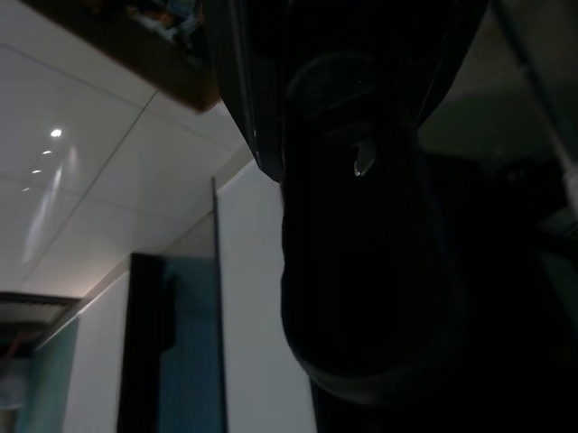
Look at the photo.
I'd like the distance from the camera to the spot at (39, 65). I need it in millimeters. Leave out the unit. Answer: 901
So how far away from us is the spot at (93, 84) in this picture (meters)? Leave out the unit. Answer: 0.938
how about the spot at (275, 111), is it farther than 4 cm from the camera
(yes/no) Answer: Yes
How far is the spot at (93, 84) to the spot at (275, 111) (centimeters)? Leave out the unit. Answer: 104.5
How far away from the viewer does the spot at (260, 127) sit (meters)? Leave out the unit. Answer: 0.077
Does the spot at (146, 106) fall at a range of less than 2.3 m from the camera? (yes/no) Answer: Yes
